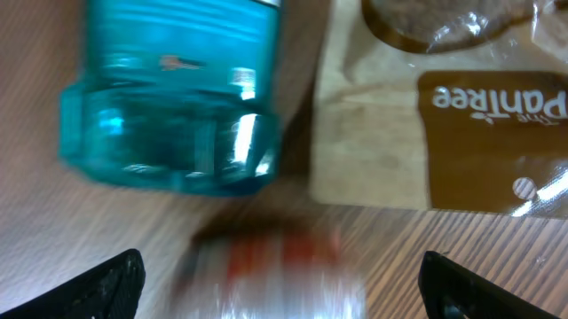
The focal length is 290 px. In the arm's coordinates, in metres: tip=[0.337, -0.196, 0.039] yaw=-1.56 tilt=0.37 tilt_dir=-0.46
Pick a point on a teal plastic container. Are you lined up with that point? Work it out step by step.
Teal plastic container: pixel (169, 97)
Going straight down, the gripper lands at: (264, 217)
Offset right in the image ≈ -0.036 m
Offset up in the image ≈ 0.054 m
Image right, in the arm's axes = (cos(yaw), sin(yaw)) = (cos(-1.56), sin(-1.56)) = (0.011, -1.000)
Image up, in the arm's axes = (-sin(yaw), cos(yaw)) = (1.000, 0.011)
Move = offset right × image right + offset up × image up = -0.036 × (0.011, -1.000) + 0.054 × (1.000, 0.011) = (0.054, 0.037) m
Goal = tip + move = (0.337, -0.196) + (0.054, 0.037) = (0.391, -0.159) m
Distance to move = √(0.054² + 0.037²) = 0.065 m
Lined up (within 0.02 m)? 0.065 ≥ 0.02, so no
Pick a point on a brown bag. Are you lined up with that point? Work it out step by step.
Brown bag: pixel (444, 133)
Going straight down, the gripper lands at: (264, 217)
Offset right in the image ≈ 0.070 m
Offset up in the image ≈ 0.043 m
Image right, in the arm's axes = (cos(yaw), sin(yaw)) = (cos(-1.56), sin(-1.56)) = (0.011, -1.000)
Image up, in the arm's axes = (-sin(yaw), cos(yaw)) = (1.000, 0.011)
Move = offset right × image right + offset up × image up = 0.070 × (0.011, -1.000) + 0.043 × (1.000, 0.011) = (0.044, -0.070) m
Goal = tip + move = (0.337, -0.196) + (0.044, -0.070) = (0.381, -0.266) m
Distance to move = √(0.044² + (-0.070)²) = 0.083 m
Lined up (within 0.02 m)? 0.083 ≥ 0.02, so no
